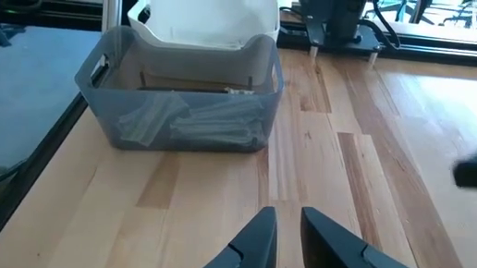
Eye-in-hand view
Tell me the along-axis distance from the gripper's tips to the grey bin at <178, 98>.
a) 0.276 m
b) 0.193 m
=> b
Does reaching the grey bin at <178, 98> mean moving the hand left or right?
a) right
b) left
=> b
